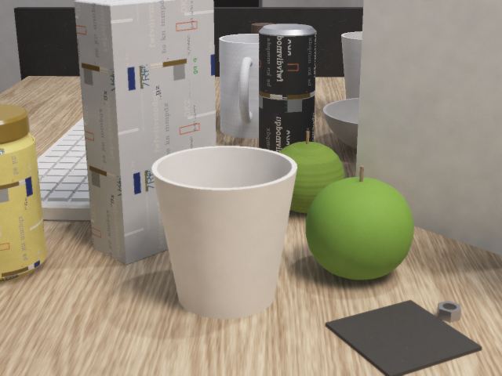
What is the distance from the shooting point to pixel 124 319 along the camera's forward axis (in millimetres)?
456

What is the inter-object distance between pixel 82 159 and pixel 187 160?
0.817 feet

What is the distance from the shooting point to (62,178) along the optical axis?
0.656 m

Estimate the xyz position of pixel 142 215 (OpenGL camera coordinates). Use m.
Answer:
(-0.075, -0.019, -0.527)

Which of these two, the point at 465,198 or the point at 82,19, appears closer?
the point at 82,19

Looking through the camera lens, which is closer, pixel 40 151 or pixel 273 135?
pixel 273 135

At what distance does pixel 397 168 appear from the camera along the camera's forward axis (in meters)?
0.594

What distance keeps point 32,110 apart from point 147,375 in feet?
2.107

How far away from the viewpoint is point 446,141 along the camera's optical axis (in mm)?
554

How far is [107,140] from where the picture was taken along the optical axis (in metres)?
0.507

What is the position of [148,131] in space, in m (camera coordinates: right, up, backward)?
(-0.069, 0.038, -0.513)

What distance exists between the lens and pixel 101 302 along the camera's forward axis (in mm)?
476

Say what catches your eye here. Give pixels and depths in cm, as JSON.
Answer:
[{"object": "cup", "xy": [225, 225], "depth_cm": 42.5}, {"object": "can", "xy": [286, 84], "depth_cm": 69.0}]

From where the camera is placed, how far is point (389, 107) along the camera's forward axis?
0.587 meters

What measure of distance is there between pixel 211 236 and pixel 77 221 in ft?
0.691

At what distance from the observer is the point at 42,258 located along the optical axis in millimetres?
518

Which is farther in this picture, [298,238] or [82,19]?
[298,238]

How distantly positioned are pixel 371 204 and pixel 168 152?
0.487ft
